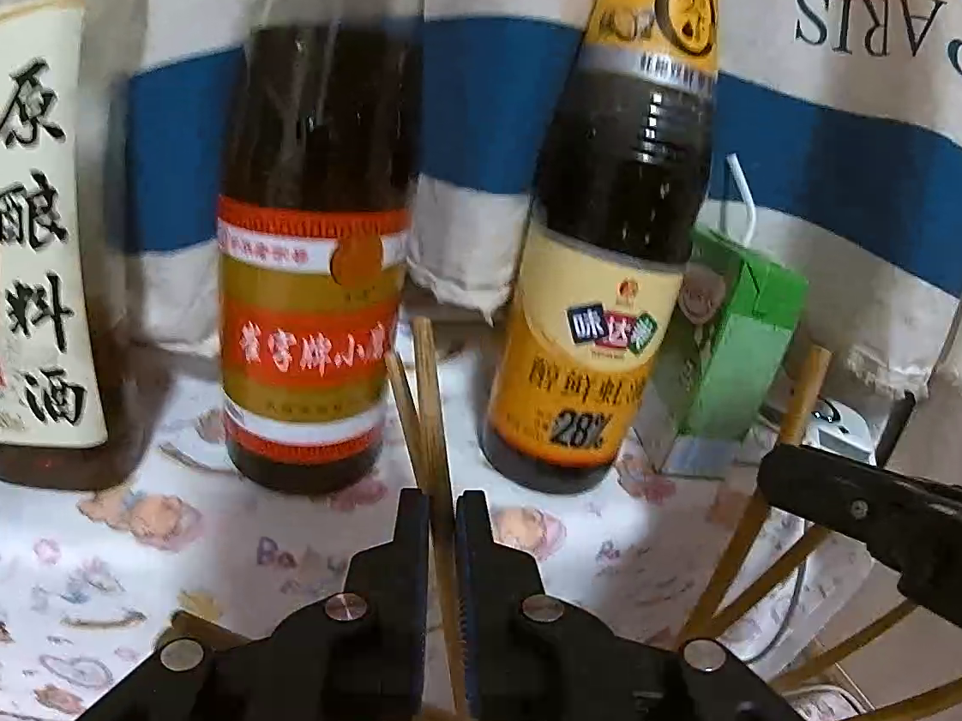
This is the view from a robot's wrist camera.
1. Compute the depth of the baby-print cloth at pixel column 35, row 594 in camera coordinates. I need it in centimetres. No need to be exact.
approximately 14 centimetres
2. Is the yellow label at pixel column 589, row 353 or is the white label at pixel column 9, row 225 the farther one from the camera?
the yellow label
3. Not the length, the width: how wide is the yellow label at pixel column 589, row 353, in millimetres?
approximately 55 millimetres
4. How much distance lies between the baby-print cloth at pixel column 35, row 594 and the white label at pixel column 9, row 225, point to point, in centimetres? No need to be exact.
approximately 13 centimetres
